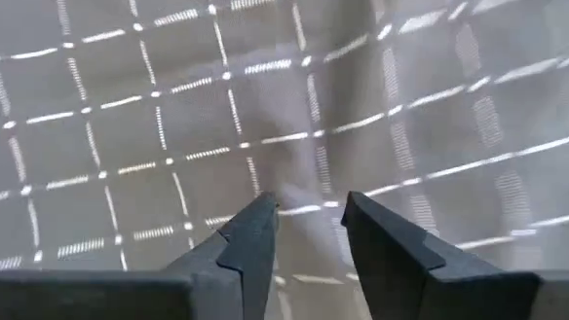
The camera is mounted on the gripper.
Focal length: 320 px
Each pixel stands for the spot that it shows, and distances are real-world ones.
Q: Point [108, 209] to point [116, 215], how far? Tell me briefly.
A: The distance is about 0.2 inches.
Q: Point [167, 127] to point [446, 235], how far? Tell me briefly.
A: The distance is about 5.2 inches.
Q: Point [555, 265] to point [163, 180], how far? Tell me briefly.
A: The distance is about 6.8 inches.
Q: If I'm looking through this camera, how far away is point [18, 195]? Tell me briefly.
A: 6.1 inches.
